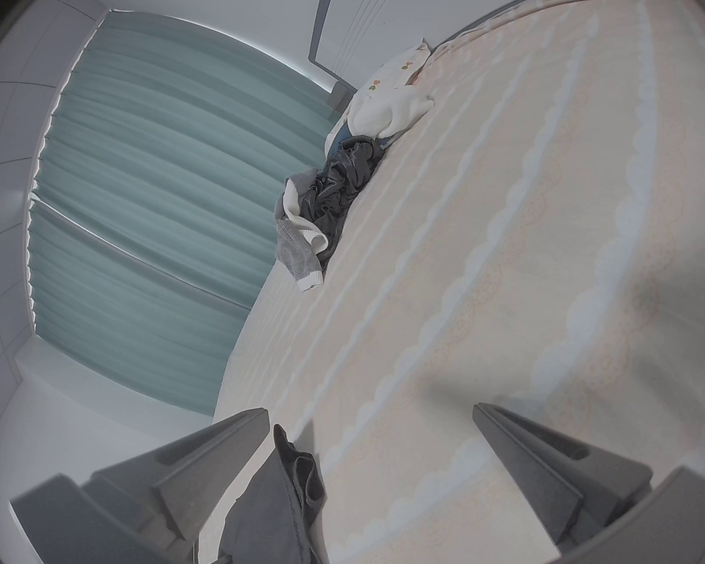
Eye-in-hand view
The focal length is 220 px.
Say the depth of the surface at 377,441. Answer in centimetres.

I'd say 13.3 centimetres.

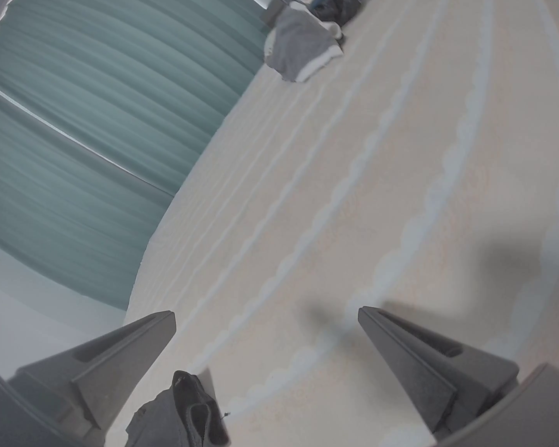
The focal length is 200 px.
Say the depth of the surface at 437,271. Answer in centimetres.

I'd say 9.2 centimetres.

